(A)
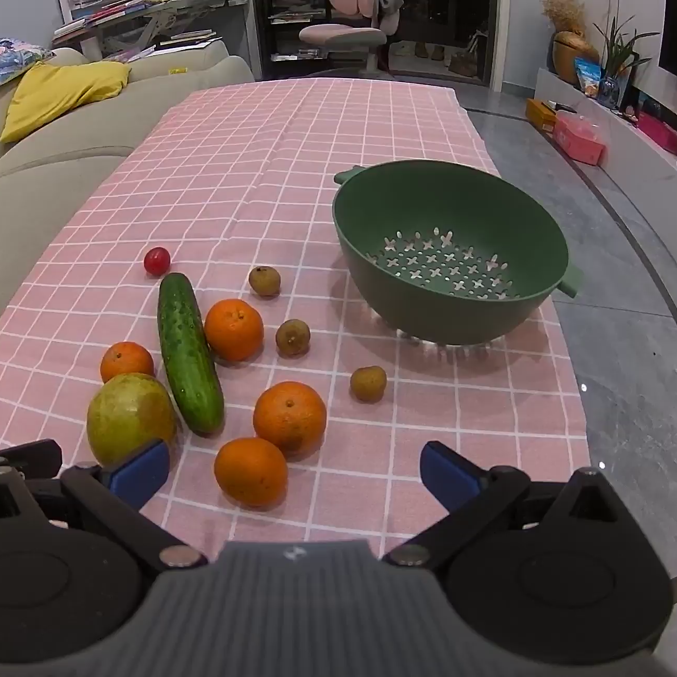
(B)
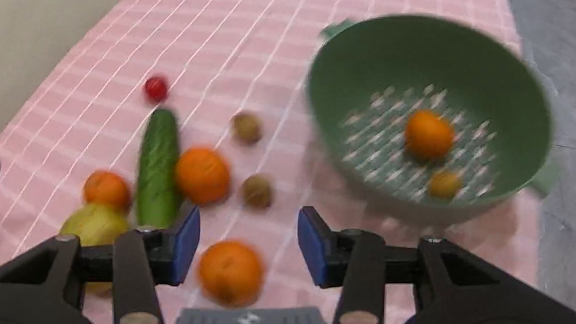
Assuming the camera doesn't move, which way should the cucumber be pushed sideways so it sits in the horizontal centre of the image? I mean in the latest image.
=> right
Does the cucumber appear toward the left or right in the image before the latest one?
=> left
